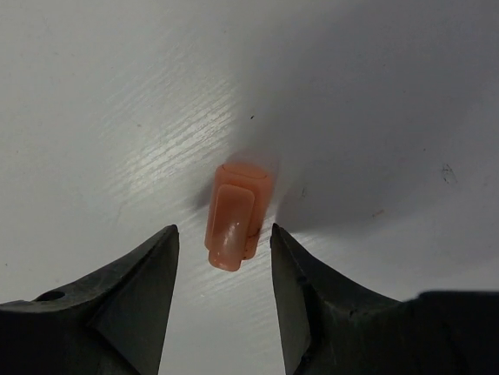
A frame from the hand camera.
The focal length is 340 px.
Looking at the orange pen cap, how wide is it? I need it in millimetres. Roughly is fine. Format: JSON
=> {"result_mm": 23}
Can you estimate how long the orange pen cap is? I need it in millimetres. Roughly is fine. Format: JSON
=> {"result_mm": 49}
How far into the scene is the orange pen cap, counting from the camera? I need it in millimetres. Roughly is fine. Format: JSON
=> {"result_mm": 139}
